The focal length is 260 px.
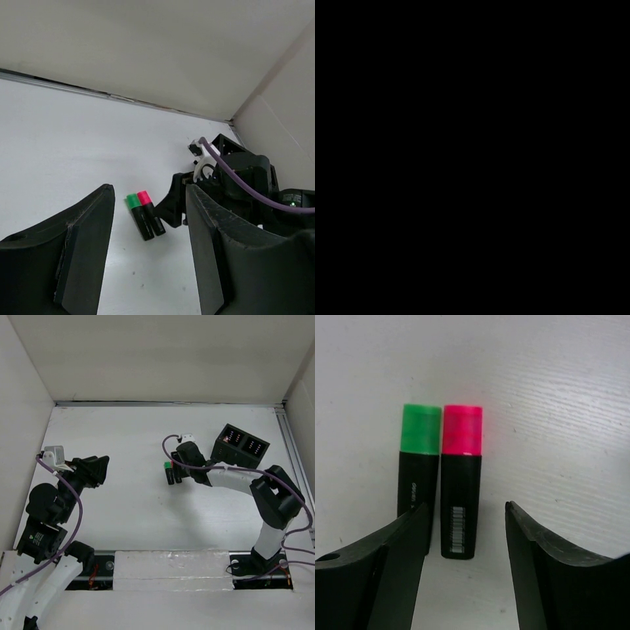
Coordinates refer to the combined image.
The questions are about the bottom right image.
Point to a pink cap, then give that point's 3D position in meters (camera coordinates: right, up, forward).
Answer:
(462,430), at (-0.006, 0.026, 0.164)

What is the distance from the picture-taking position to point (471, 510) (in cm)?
17.1

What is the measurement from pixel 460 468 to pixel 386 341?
0.104 metres

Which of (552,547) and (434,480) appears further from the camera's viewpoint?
(434,480)

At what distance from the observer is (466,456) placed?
0.540 ft

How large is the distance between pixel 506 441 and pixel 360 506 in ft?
0.384

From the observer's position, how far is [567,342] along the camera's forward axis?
0.170m

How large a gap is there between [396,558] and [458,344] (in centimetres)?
14.7

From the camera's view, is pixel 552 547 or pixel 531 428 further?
pixel 531 428

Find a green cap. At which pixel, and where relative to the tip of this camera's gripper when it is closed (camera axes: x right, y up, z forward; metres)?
[421,429], offset (-0.030, 0.048, 0.020)

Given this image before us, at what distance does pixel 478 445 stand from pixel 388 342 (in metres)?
0.097

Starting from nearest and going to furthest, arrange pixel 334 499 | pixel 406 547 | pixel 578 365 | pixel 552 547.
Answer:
pixel 552 547 < pixel 406 547 < pixel 578 365 < pixel 334 499

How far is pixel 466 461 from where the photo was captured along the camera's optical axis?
165 mm

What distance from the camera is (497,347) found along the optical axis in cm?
17.5

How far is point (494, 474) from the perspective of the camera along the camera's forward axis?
0.180m

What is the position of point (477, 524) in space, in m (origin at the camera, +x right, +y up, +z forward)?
(0.004, -0.037, 0.184)

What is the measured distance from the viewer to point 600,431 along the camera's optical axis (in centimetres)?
17.1

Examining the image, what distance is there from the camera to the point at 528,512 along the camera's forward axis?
0.180m

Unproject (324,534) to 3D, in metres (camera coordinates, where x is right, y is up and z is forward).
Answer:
(-0.112, -0.047, 0.196)
